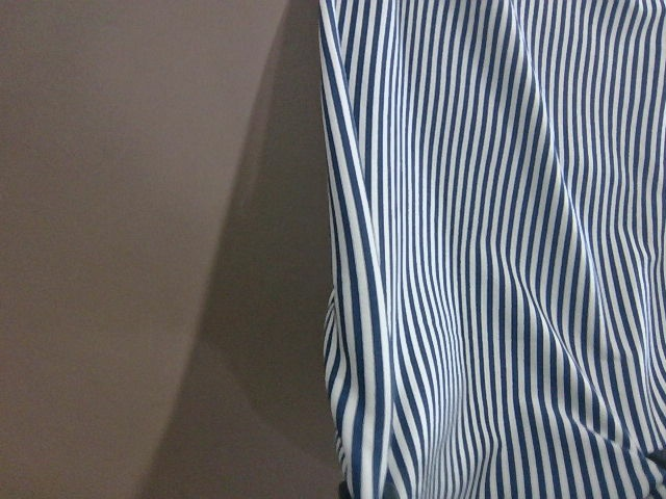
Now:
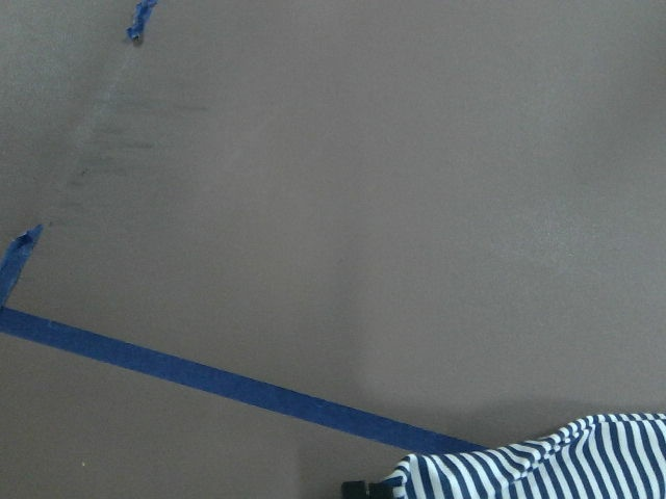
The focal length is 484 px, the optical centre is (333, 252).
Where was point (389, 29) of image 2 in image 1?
out of view
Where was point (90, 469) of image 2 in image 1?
out of view
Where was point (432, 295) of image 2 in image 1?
out of view
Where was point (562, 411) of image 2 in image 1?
out of view
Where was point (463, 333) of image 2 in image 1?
out of view
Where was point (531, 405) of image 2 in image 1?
out of view
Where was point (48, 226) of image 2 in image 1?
out of view
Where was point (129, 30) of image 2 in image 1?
out of view
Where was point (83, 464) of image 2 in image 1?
out of view
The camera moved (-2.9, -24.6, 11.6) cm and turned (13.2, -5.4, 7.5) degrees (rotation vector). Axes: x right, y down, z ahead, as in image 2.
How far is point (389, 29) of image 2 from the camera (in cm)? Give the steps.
In image 1: out of view, so can't triangulate
Estimated depth ~ 26.5 cm
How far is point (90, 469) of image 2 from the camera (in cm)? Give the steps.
In image 1: out of view, so can't triangulate
Estimated depth ~ 18.7 cm
